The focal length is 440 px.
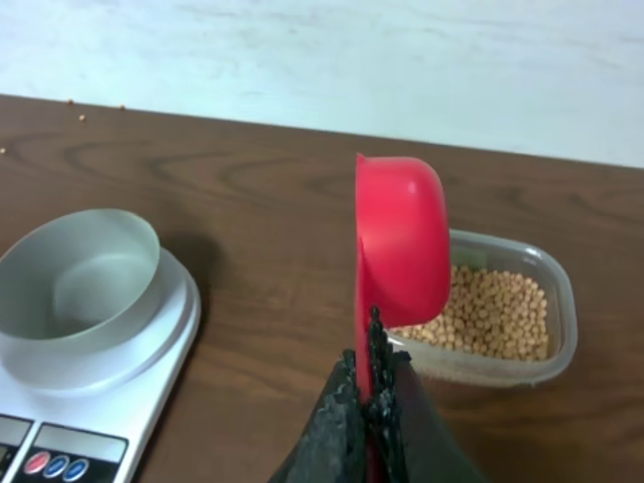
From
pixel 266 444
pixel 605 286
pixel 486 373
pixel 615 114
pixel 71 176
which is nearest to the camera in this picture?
pixel 486 373

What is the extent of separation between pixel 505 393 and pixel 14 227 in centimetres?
51.2

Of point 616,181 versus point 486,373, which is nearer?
point 486,373

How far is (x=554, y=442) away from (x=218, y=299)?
12.06 inches

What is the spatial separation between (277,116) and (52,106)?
0.32m

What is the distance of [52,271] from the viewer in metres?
0.38

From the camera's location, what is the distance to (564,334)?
11.68 inches

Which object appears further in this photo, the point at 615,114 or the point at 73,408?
the point at 615,114

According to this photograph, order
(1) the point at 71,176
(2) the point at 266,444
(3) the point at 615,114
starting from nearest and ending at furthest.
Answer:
(2) the point at 266,444, (3) the point at 615,114, (1) the point at 71,176

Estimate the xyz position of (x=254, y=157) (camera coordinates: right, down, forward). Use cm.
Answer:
(-8.2, -10.3, 54.5)

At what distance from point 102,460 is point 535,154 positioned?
0.54 metres

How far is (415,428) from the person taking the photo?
6.4 centimetres

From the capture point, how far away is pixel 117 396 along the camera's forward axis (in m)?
0.34

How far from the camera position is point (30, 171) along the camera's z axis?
544 mm

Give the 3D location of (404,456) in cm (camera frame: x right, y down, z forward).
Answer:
(1.1, 2.9, 5.7)

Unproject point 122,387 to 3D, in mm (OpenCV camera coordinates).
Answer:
(-148, 109, 339)

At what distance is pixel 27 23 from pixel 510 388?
670mm

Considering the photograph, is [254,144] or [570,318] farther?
[254,144]

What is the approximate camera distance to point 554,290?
1.071 ft

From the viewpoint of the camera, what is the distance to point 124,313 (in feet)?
1.02

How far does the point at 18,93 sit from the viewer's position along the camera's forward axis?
2.095 feet

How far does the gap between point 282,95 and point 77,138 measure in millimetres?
269

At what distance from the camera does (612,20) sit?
40.2 centimetres
